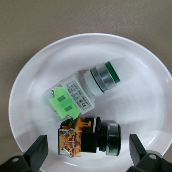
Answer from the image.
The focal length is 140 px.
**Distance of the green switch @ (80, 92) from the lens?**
130 millimeters.

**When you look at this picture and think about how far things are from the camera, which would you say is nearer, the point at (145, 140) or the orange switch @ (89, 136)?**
The orange switch @ (89, 136).

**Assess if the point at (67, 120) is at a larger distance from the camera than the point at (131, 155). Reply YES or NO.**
YES.

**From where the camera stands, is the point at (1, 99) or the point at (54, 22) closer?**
The point at (54, 22).

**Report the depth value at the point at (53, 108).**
143 millimeters.

